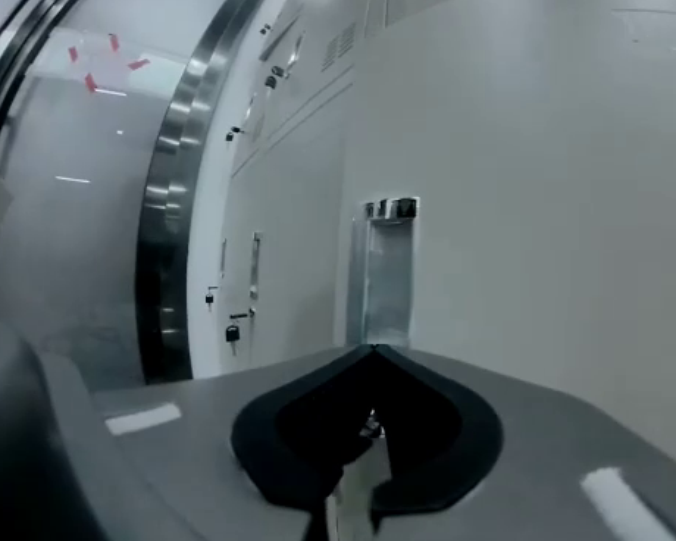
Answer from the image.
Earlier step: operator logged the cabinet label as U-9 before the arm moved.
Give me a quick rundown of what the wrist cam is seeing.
A black gripper is in the foreground over a grey surface with white strips on either side. Behind it are pale cabinets with handles and keys hanging from their locks, next to a plain light wall. On the left there's a curved-looking metal frame beside a glossy panel with red marks on it.
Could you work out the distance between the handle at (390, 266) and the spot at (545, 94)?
Best guess: 145 mm.
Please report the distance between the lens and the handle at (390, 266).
Roughly 151 mm from the viewpoint.
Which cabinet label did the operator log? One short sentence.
The operator logged U-9.
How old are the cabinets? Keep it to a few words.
Can't tell from the photo.
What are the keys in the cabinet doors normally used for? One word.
Locking
